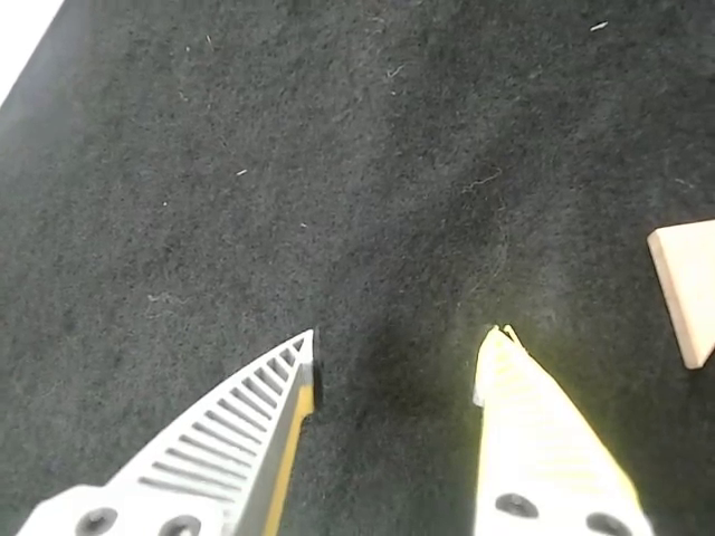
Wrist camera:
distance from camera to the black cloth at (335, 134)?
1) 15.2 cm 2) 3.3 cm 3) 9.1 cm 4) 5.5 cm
1
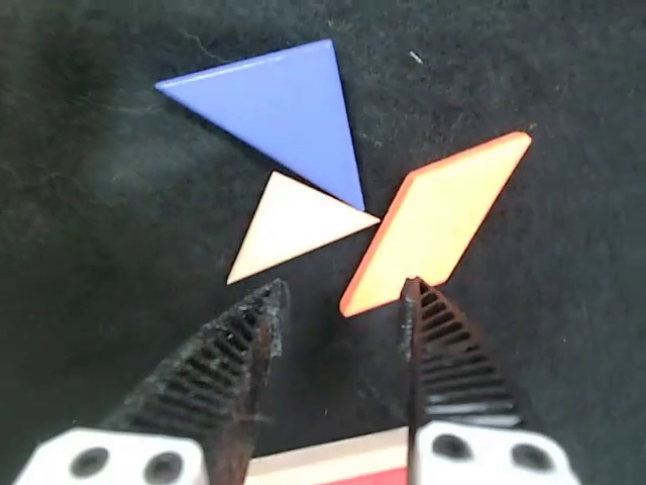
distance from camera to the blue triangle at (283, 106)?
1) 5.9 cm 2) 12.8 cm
2
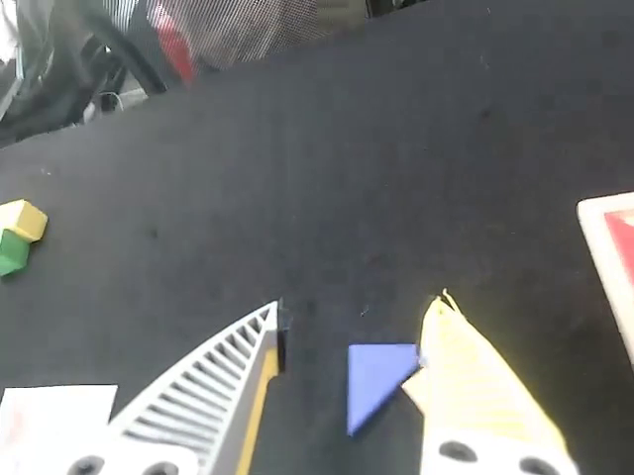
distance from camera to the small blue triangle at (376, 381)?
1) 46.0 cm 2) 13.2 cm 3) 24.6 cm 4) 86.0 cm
3
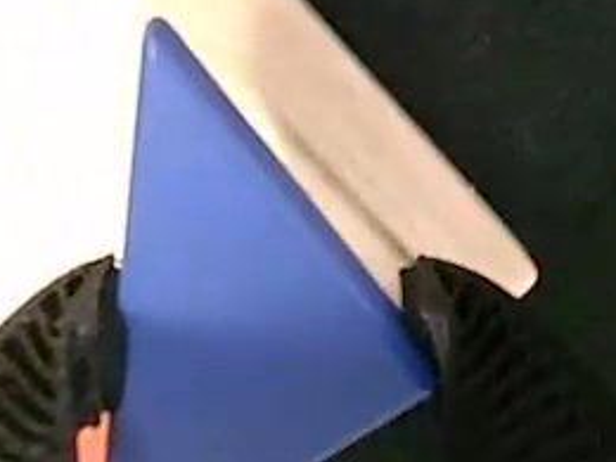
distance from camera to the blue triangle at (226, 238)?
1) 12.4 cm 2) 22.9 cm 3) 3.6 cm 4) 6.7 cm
1
